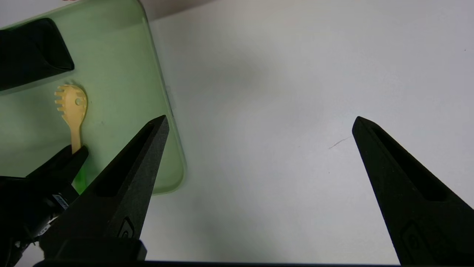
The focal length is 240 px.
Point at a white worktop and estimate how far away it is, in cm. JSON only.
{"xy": [259, 185], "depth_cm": 32.5}
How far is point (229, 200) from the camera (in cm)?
33.5
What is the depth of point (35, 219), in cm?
25.4
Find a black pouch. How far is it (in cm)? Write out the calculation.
Location: (33, 53)
Edge pixels: (22, 25), (37, 80)
Apparent size = √((37 − 22)² + (80 − 25)²) = 57 px
True size ≈ 7.2 cm
Depth = focal length × true size ÷ apparent size = 240 × 7.2 ÷ 57 = 30.3 cm
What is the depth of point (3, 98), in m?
0.353
